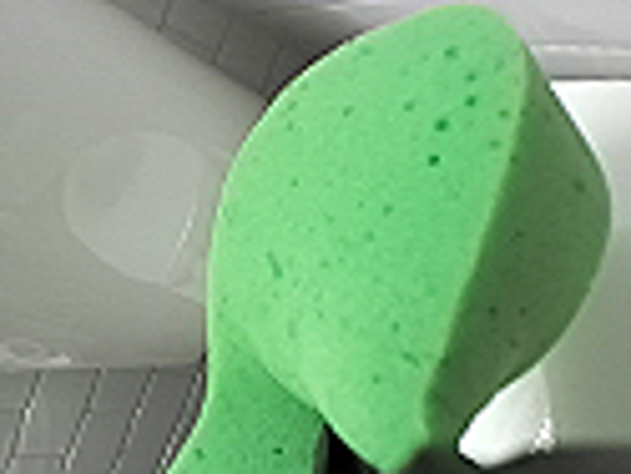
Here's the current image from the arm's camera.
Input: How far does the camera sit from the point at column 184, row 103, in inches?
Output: 16.0 inches
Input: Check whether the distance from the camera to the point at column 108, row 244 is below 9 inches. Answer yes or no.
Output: no
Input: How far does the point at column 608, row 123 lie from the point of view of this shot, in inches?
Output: 8.8 inches
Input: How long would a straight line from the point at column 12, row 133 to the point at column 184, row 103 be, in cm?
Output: 14.4 centimeters
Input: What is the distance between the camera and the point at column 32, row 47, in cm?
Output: 32.2 centimeters
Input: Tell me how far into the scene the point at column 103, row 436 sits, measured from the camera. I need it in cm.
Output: 68.2 centimeters
